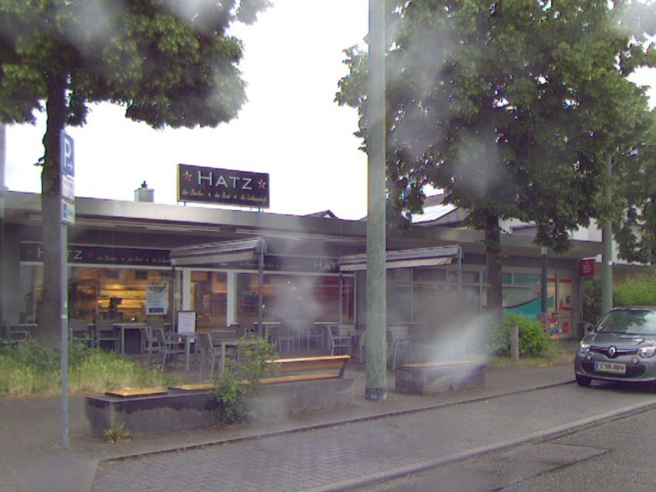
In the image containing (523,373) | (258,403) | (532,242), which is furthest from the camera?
(532,242)

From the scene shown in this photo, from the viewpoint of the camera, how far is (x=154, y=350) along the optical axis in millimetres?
19181

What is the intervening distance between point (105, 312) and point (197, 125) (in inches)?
447

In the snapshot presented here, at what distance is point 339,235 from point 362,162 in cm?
1083

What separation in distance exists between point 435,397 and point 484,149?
9.20 metres

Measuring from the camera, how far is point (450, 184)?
20.0 metres

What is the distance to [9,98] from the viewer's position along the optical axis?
11.5 meters

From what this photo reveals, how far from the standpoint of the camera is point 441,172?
20.0 metres

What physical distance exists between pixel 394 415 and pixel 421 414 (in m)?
0.41

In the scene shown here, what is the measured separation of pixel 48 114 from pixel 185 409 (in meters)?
7.79

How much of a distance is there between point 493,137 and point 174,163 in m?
8.61

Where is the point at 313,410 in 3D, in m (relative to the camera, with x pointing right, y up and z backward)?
(-0.19, -2.17, -9.87)

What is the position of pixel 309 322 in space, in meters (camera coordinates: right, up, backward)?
(-0.57, -2.37, -23.17)

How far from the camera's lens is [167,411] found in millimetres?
8433

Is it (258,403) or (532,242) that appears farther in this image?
(532,242)

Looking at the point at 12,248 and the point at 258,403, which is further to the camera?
the point at 12,248

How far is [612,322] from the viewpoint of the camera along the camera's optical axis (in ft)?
50.4

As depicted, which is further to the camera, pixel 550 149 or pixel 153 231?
pixel 153 231

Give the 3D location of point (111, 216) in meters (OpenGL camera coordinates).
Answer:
(-5.58, 0.72, -18.87)

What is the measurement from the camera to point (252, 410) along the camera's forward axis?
932 centimetres

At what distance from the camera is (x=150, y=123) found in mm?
16716

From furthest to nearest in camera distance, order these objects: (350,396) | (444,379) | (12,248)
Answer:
(12,248) > (444,379) > (350,396)

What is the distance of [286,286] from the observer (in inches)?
1115
